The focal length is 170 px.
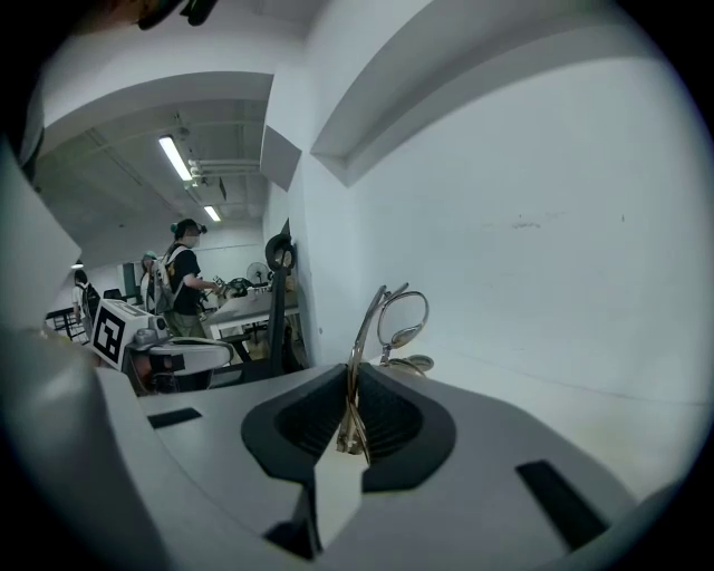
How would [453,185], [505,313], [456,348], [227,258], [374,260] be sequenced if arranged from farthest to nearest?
[227,258] → [374,260] → [456,348] → [453,185] → [505,313]

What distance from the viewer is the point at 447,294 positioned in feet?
1.210

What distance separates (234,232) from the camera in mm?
4396

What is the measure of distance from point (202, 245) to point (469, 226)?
242.13 inches

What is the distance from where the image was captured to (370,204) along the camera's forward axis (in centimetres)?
56.7

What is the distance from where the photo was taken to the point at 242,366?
0.805m

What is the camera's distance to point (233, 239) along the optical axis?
4.402 meters

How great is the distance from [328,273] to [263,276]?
445.5 cm

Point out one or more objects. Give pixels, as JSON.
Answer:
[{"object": "person", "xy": [184, 279]}, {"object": "glasses", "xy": [401, 317]}]

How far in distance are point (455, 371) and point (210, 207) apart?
210.96 inches

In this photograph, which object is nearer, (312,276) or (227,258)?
(312,276)

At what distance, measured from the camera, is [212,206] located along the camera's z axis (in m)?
3.326

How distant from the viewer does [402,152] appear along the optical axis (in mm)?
405

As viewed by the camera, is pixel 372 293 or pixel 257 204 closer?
pixel 372 293

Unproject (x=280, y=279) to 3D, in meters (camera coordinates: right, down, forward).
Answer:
(-0.285, -0.003, 0.598)

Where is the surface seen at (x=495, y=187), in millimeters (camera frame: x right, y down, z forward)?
(263, -174, 238)

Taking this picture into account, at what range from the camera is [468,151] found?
261mm

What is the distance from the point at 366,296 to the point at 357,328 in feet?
0.532
